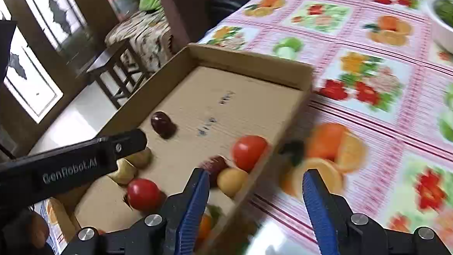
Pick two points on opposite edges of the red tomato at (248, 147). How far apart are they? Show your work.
Physical size ≈ 3.2 cm
Opposite edges: (236, 166), (257, 136)
Size in the image = √((257 − 236)² + (166 − 136)²) = 37 px
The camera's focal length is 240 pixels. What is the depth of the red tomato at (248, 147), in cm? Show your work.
Depth = focal length × physical size / size in the image = 240 × 3.2 / 37 = 20.8 cm
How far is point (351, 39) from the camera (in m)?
0.314
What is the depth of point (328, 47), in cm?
31.5
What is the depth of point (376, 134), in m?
0.209
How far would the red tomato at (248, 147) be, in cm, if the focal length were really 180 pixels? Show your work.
Depth = focal length × physical size / size in the image = 180 × 3.2 / 37 = 15.6 cm
